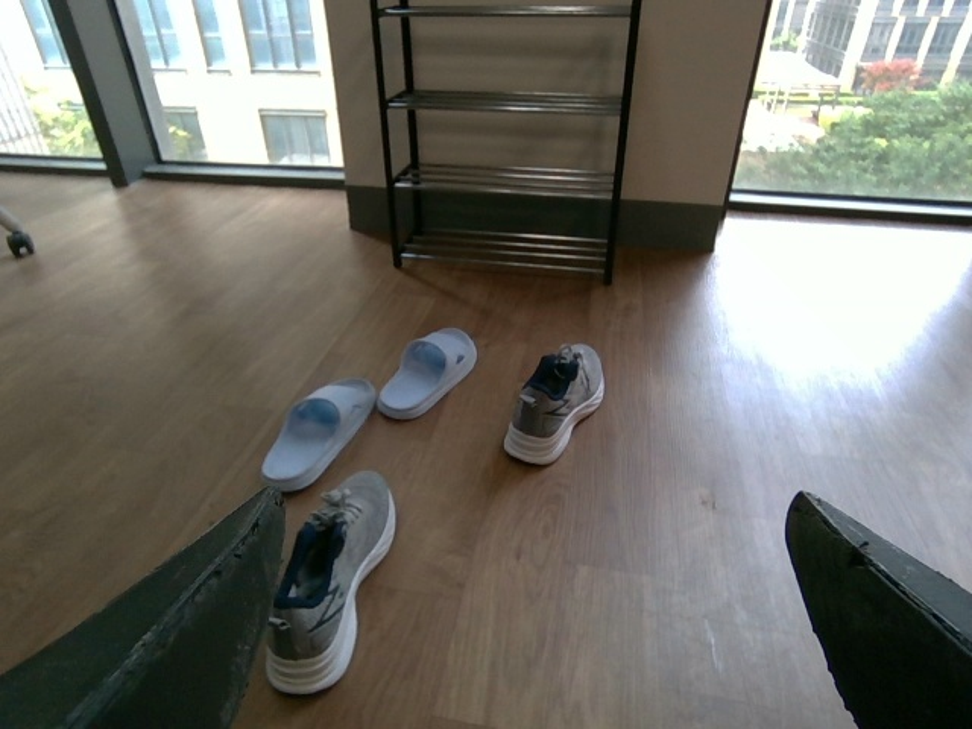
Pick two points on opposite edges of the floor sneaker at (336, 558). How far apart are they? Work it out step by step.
Actual size ≈ 24.5 cm
Edge pixels: (290, 692), (366, 473)
Apparent size = √((366 − 290)² + (692 − 473)²) = 232 px
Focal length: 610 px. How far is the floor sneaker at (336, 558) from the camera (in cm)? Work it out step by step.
Distance from the camera = focal length × actual size ÷ apparent size = 610 × 24.5 ÷ 232 = 64.4 cm
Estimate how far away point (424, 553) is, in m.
0.726
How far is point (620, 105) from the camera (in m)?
1.270
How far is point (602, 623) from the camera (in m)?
0.645
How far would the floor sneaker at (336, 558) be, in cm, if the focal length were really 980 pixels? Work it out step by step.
Distance from the camera = focal length × actual size ÷ apparent size = 980 × 24.5 ÷ 232 = 103.5 cm
